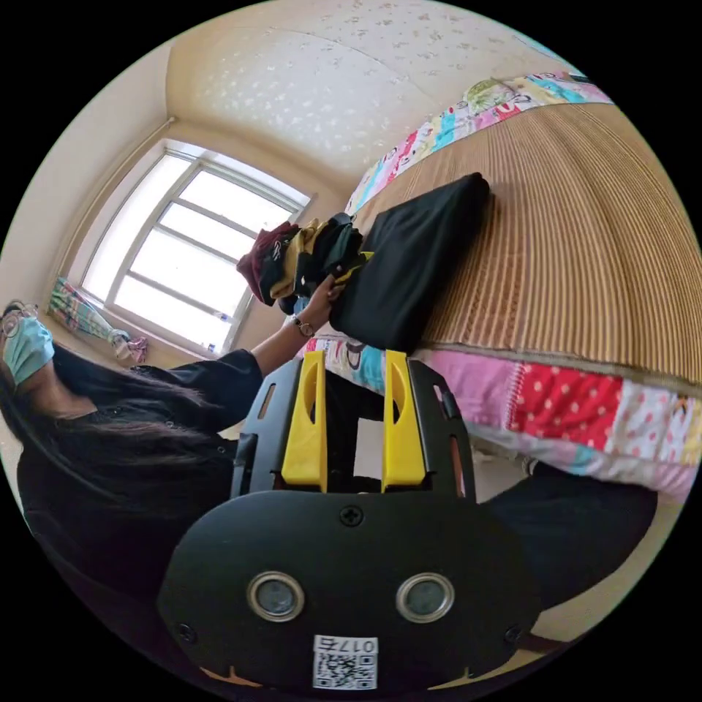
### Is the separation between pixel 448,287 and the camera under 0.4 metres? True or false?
True.

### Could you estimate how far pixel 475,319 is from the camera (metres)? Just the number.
0.238

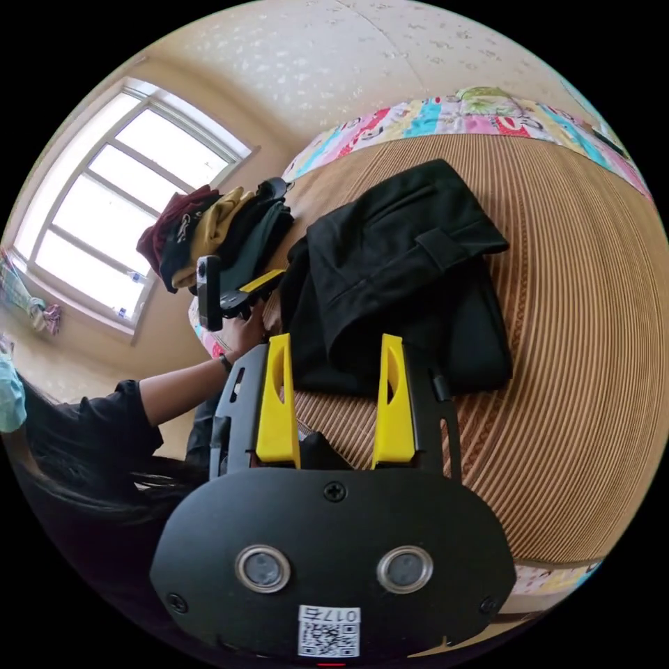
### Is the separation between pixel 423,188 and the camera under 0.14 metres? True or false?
False.

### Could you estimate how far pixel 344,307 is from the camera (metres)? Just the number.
0.213

